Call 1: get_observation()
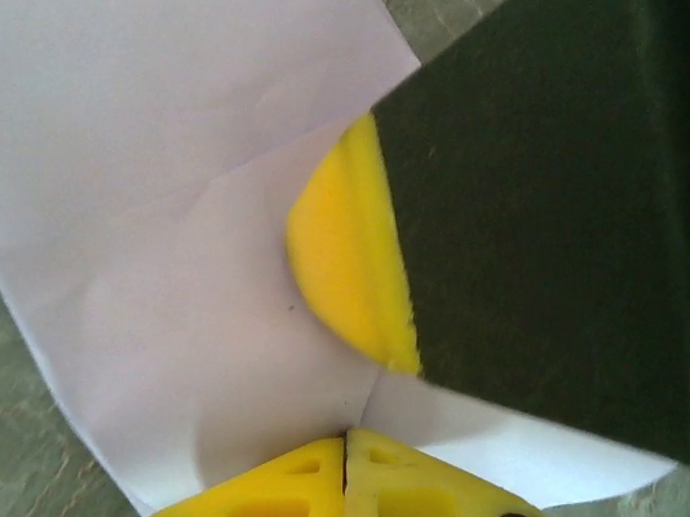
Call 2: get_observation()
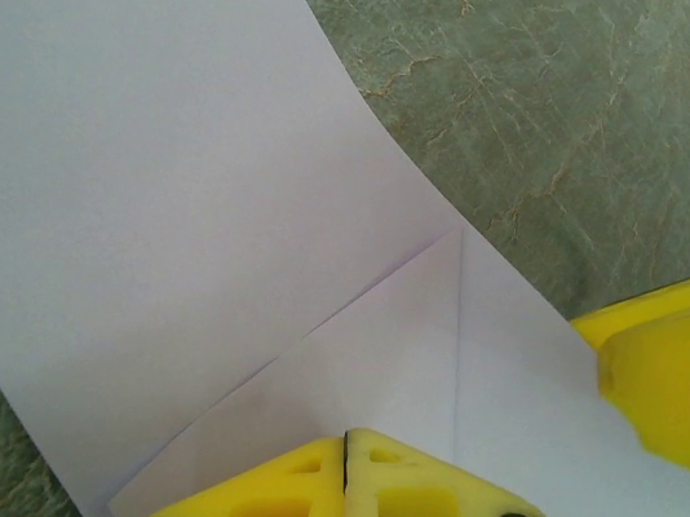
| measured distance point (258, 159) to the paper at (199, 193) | 0.6in |
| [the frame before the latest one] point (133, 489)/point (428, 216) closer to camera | Point (428, 216) |
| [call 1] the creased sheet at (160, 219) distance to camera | 3.8in |
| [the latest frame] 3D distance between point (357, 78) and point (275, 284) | 2.5in |
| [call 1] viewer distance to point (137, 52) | 4.1in |
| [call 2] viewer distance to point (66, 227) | 3.3in |
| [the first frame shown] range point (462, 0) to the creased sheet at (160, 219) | 3.8in |
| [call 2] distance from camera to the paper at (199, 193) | 3.9in |
